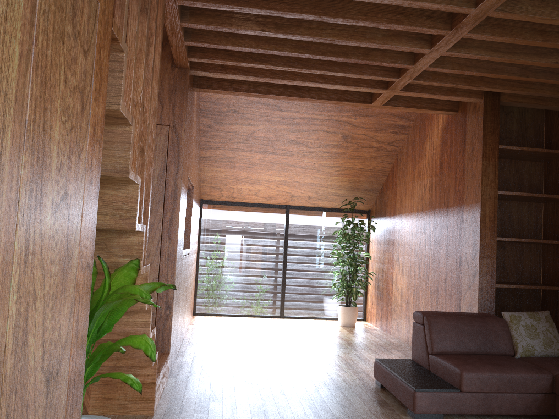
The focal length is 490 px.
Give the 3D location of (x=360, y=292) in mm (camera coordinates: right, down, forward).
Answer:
(1044, 1072, 6253)

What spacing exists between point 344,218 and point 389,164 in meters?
0.95

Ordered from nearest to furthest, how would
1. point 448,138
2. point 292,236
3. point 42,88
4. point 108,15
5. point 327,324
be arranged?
point 42,88, point 108,15, point 448,138, point 327,324, point 292,236

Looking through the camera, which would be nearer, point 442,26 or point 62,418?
point 62,418

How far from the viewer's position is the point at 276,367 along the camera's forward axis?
4.01m

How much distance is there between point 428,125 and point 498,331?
7.78 ft

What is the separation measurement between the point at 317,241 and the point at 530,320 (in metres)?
3.55

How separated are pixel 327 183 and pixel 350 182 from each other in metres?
0.30

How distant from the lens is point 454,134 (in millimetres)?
4471

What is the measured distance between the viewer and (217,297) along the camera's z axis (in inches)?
260

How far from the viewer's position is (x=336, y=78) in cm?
387

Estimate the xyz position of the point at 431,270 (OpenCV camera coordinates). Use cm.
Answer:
(150, 60, 477)

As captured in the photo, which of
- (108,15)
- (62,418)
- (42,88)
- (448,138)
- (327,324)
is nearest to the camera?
(42,88)

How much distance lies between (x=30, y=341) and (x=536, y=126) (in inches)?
185

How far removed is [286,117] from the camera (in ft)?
17.7

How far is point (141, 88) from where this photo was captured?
200 cm

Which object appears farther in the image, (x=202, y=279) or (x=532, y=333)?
(x=202, y=279)

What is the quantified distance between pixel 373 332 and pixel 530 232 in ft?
7.43

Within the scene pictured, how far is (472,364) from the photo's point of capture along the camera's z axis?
3.06 m

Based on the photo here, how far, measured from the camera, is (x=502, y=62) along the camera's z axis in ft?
11.3

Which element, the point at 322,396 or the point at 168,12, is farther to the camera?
the point at 322,396

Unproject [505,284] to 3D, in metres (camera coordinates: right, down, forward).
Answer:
(1.83, 0.61, 3.91)

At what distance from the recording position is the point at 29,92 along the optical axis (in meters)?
0.80
